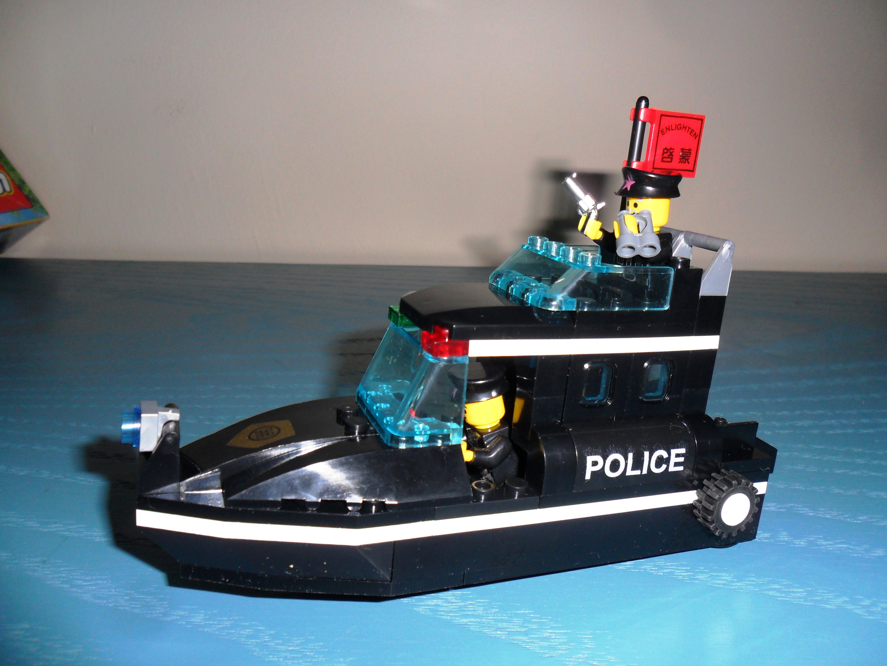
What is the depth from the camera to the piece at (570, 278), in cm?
16.4
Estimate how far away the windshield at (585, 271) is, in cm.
16.4
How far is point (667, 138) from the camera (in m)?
0.17
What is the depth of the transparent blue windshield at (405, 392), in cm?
15.6
